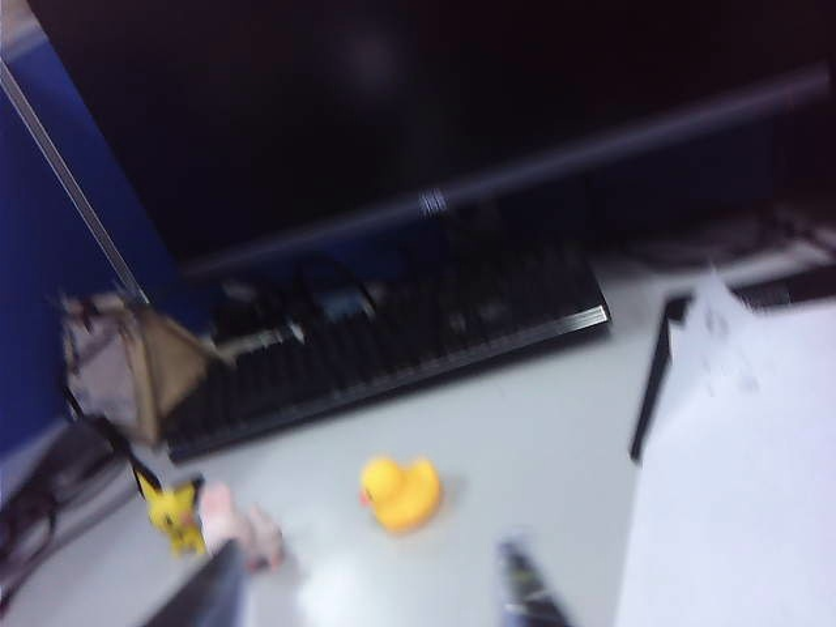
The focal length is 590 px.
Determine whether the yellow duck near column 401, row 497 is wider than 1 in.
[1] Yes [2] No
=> [1] Yes
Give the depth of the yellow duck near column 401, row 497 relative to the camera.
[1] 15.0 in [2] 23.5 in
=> [1] 15.0 in
